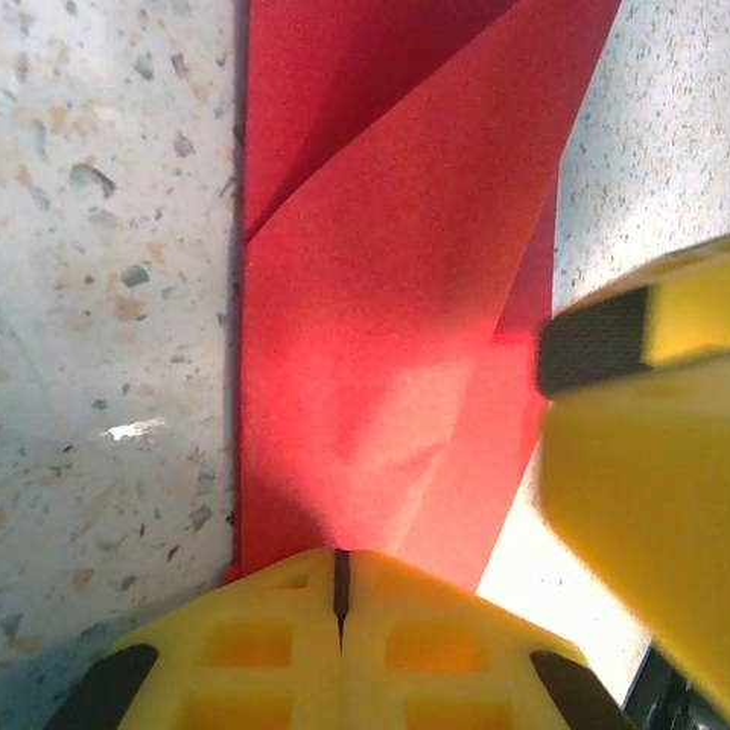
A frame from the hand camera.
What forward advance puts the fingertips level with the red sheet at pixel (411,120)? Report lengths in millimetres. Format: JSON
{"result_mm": 29}
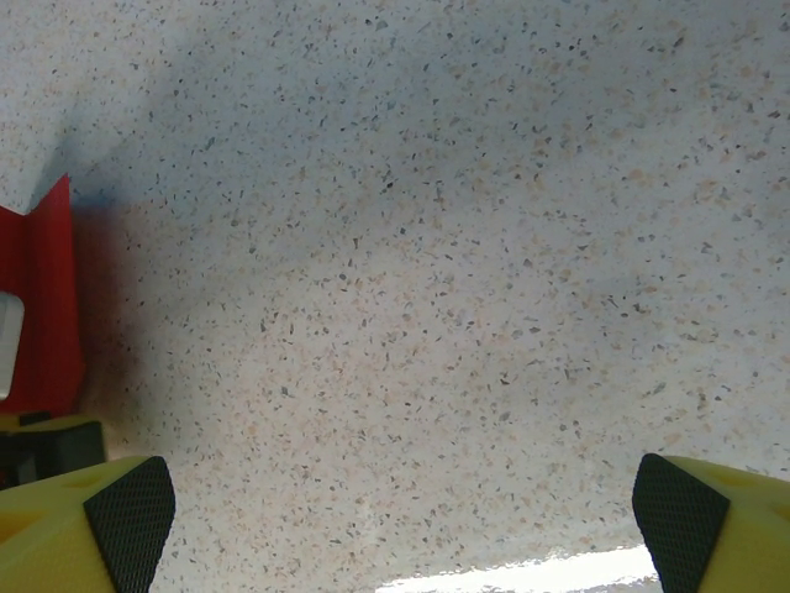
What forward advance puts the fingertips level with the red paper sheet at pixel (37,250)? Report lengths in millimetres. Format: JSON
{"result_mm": 190}
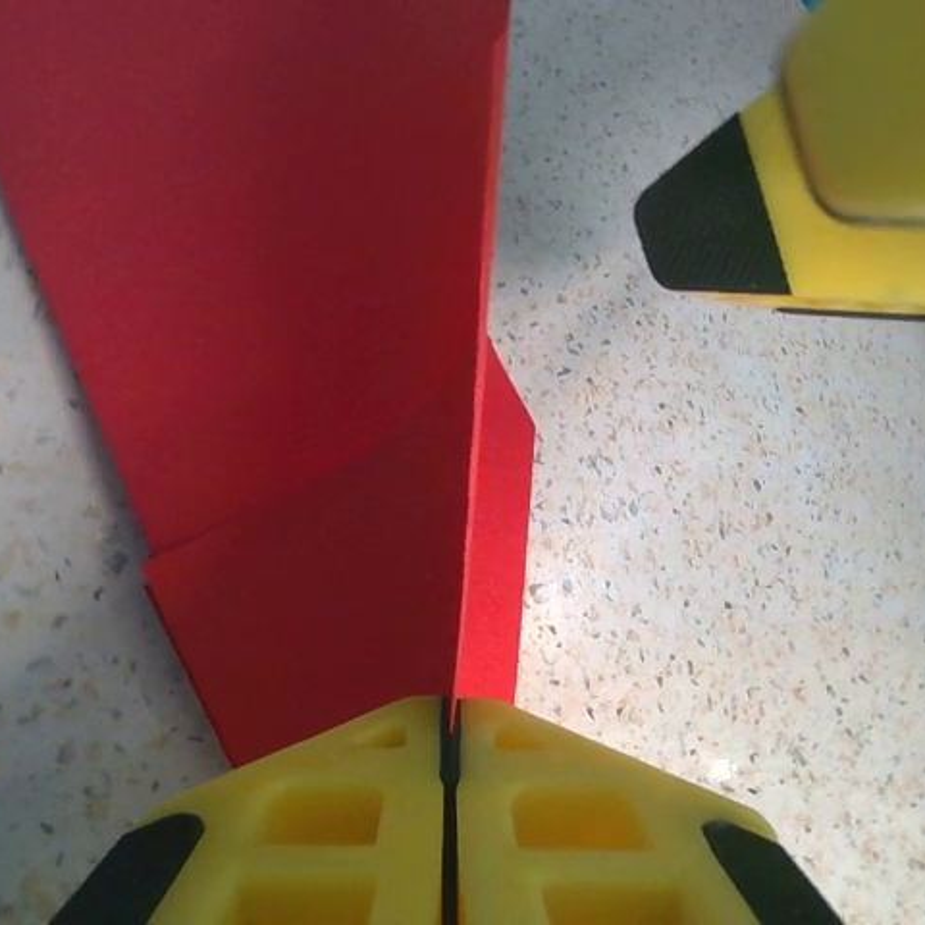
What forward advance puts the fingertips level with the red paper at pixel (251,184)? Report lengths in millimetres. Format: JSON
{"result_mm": 64}
